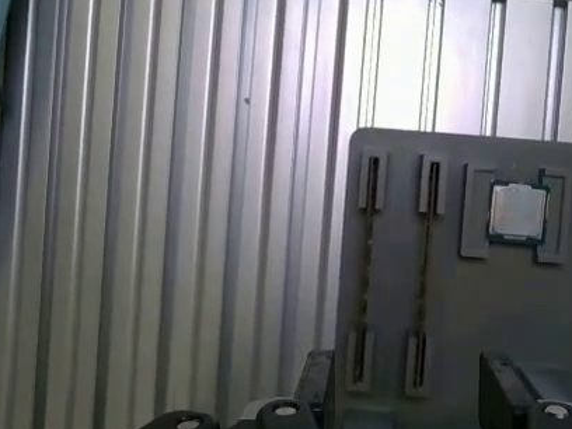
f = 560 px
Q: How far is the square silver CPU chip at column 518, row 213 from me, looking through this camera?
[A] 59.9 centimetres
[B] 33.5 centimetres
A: B
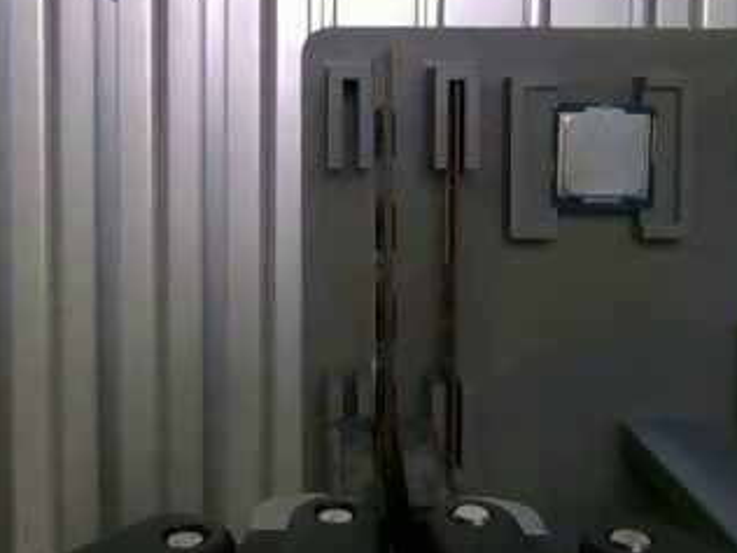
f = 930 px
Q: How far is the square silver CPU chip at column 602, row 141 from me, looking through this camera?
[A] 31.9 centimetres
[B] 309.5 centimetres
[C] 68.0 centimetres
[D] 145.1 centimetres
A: A
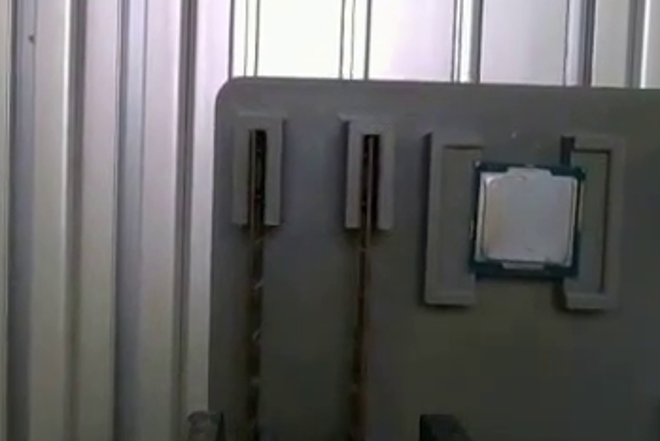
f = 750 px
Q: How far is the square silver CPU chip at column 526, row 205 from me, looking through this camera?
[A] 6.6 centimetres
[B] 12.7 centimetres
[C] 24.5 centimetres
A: C
